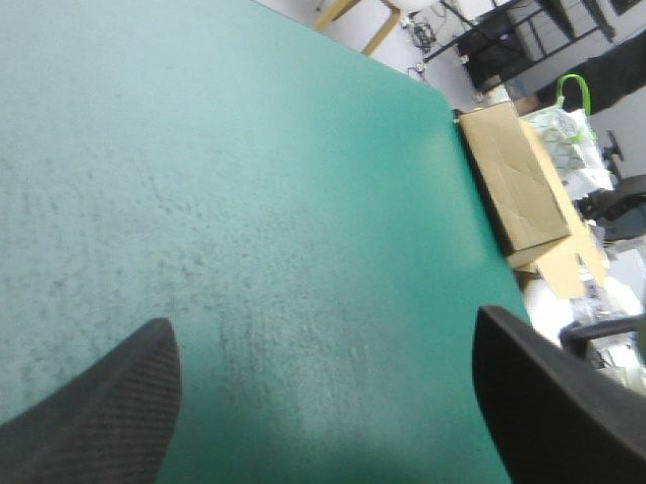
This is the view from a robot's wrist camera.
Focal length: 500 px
The image puts the spot at (609,427) at a depth of seven centimetres.
Of the spot at (501,391) and the spot at (300,290), the lower depth value goes to the spot at (501,391).
The spot at (216,282) has a depth from the camera of thirty-seven centimetres.
The camera's distance to the spot at (138,353) comes out to ten centimetres.
As far as I can tell, the spot at (295,466) is thirty-six centimetres from the camera.
The spot at (281,348) lies at roughly thirty-nine centimetres from the camera.
